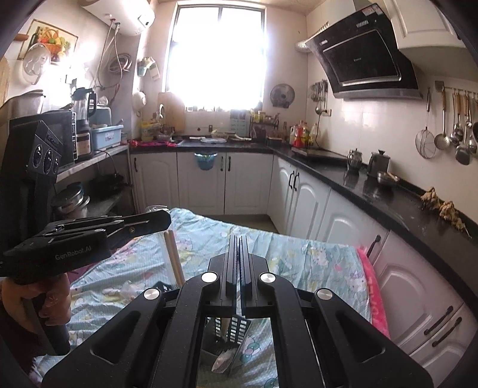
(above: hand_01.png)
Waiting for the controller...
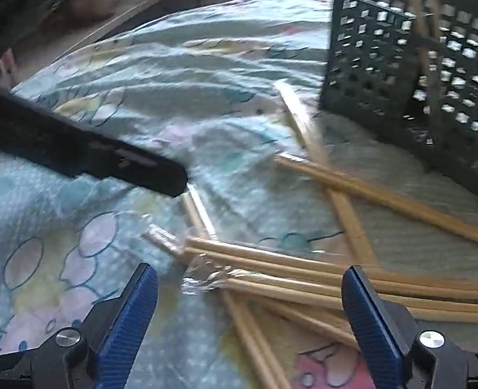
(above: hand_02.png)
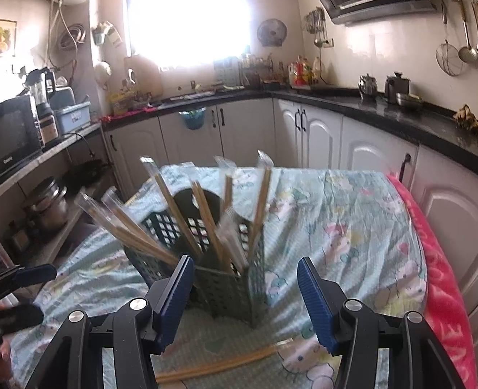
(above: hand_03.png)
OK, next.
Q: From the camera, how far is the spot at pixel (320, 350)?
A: Looks like 20.9 cm.
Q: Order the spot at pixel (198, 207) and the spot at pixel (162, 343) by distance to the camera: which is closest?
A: The spot at pixel (162, 343) is nearer.
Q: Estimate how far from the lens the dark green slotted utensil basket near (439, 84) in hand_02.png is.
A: 19.6 cm or so.
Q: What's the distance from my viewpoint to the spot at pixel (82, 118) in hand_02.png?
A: Estimated at 25.5 cm.
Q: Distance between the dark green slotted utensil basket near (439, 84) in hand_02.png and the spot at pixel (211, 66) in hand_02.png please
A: roughly 22.6 cm
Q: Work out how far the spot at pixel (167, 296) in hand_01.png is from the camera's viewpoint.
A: 6.9 cm from the camera.
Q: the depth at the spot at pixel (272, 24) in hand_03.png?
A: Roughly 164.3 cm.
